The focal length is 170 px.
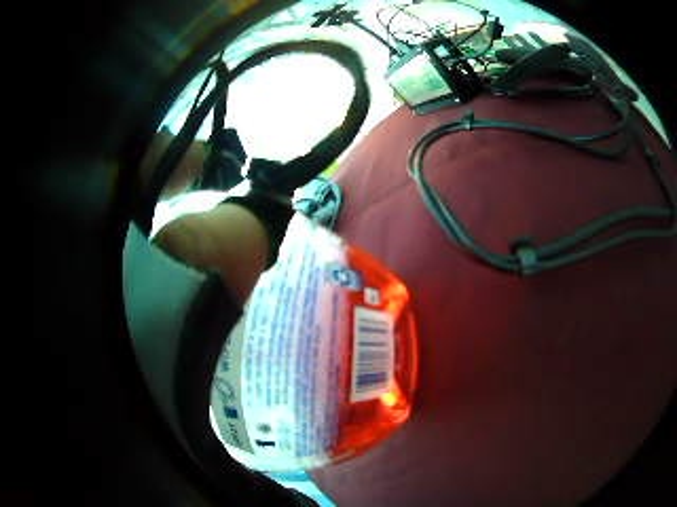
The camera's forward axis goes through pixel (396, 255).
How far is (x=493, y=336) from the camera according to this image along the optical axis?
0.064 m

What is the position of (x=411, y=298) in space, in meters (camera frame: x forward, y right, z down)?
(0.107, 0.009, 0.027)

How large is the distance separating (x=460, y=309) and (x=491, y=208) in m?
0.058

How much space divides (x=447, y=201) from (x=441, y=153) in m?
0.059

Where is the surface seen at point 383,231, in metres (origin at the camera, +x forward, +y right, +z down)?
(0.156, -0.012, -0.022)

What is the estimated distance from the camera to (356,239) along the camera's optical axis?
193 millimetres

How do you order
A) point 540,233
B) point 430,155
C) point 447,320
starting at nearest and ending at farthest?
point 540,233, point 447,320, point 430,155

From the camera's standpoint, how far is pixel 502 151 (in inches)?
3.49

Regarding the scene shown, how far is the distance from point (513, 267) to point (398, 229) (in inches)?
3.69

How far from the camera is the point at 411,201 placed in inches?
5.50

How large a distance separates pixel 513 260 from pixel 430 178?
95 millimetres

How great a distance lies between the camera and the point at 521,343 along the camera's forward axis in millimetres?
53

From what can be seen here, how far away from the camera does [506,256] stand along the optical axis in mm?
71

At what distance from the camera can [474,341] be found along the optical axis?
0.069 metres

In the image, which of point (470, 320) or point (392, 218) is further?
point (392, 218)

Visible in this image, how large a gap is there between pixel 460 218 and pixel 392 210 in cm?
7.5

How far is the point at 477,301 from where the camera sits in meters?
0.075

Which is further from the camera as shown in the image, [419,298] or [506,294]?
[419,298]

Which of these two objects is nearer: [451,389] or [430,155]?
[451,389]

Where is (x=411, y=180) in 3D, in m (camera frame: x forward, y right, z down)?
(0.153, 0.014, -0.070)

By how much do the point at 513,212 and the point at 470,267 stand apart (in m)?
0.037

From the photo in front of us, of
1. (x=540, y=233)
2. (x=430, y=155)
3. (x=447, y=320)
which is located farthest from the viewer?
(x=430, y=155)

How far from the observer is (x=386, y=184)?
18.7 centimetres
